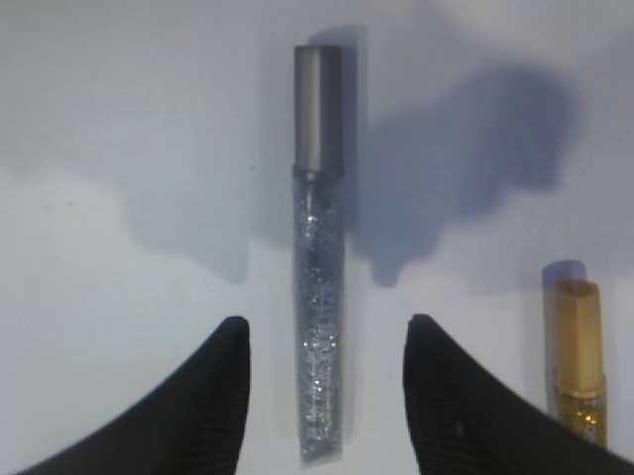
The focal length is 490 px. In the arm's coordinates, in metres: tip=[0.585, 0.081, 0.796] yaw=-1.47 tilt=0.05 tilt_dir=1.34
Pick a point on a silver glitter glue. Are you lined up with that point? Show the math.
Silver glitter glue: pixel (320, 296)
Where the gripper would land: (330, 301)
Offset right in the image: about -0.003 m
Offset up in the image: about 0.001 m
Image right, in the arm's axes = (cos(yaw), sin(yaw)) = (cos(-1.47), sin(-1.47)) = (0.101, -0.995)
Image up, in the arm's axes = (-sin(yaw), cos(yaw)) = (0.995, 0.101)
Move = offset right * image right + offset up * image up = -0.003 * (0.101, -0.995) + 0.001 * (0.995, 0.101) = (0.001, 0.003) m
Goal = tip + move = (0.585, 0.081) + (0.001, 0.003) = (0.586, 0.084) m
Distance to move = sqrt(0.001^2 + 0.003^2) = 0.003 m
Lined up (within 0.02 m)? 0.003 < 0.02, so yes
